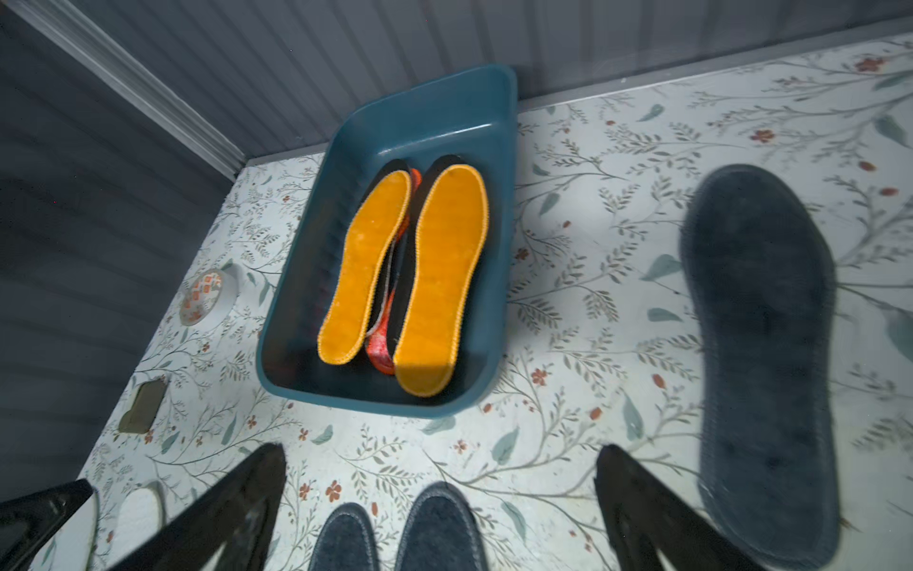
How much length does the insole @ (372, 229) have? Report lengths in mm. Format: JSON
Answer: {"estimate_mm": 232}
